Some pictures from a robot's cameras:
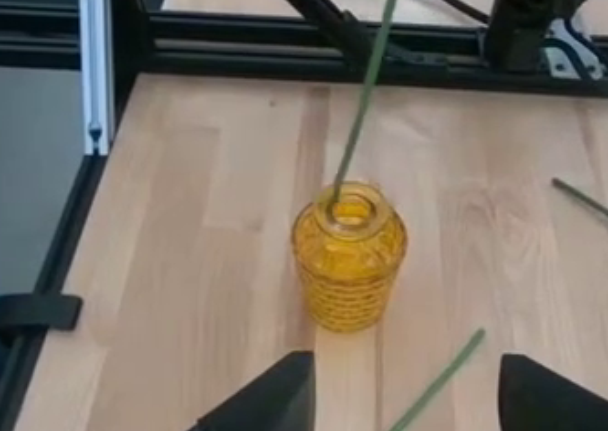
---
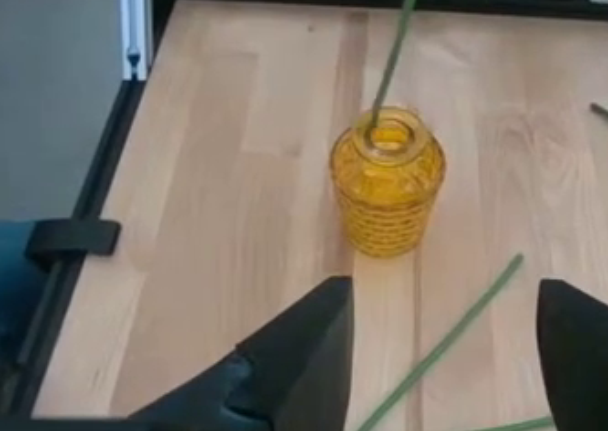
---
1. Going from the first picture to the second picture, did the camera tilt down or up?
down
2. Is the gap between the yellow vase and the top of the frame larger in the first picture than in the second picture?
yes
